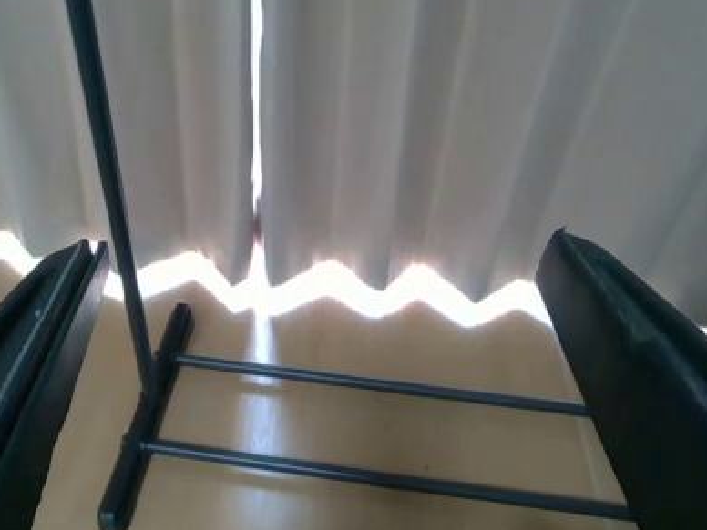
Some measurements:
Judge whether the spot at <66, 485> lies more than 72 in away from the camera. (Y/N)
N
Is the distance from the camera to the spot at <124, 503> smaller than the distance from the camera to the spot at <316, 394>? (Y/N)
Y
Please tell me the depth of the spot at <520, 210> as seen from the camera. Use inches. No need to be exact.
Estimated at 38 in.
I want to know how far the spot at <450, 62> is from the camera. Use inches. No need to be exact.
About 33 in.
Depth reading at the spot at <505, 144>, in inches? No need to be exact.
That's 35 in.
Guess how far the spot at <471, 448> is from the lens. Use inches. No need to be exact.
35 in or so.
